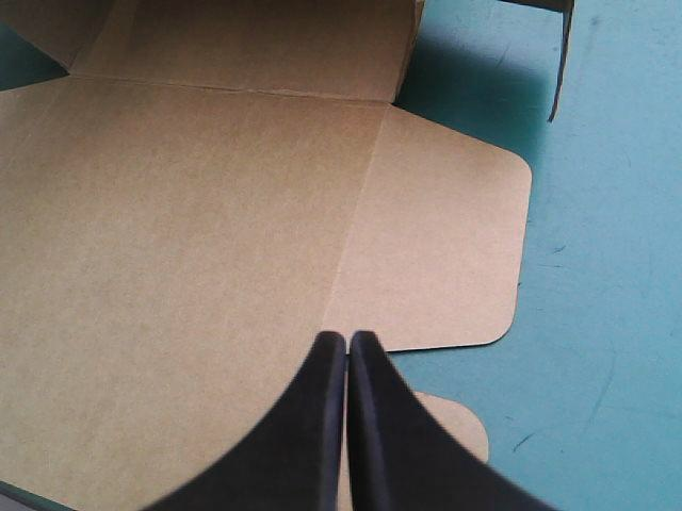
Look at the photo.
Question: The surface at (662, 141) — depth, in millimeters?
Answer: 315 millimeters

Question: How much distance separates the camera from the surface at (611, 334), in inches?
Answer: 10.5 inches

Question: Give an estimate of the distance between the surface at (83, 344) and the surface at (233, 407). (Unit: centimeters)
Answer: 10.2 centimeters

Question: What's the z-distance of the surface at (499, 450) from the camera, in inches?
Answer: 9.8 inches

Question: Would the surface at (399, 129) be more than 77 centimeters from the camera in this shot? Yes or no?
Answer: No

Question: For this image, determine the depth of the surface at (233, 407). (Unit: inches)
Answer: 10.9 inches

